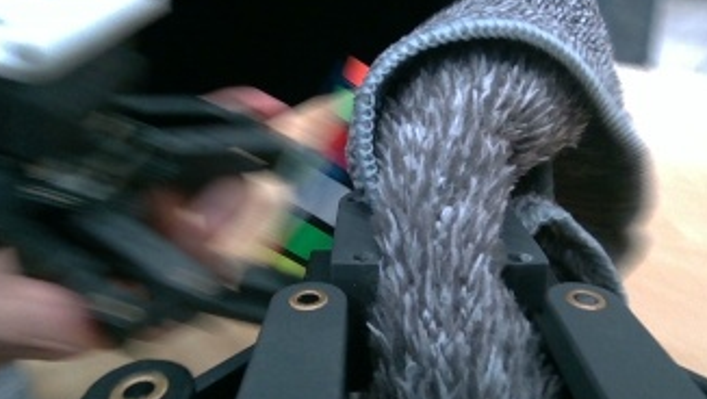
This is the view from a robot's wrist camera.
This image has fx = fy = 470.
the surface at (460, 204) depth = 0.082 meters
3D dist the surface at (460, 204) to the surface at (267, 157) = 0.126 meters
the surface at (697, 170) depth = 0.313 meters
the surface at (267, 157) distance to camera = 0.195 meters
the surface at (293, 309) camera depth = 0.071 meters
the surface at (92, 230) distance from lens = 0.151 meters
the surface at (16, 124)-the surface at (636, 293) closer to camera = The surface at (16, 124)
dist the surface at (293, 309) to the surface at (636, 293) = 0.238 meters
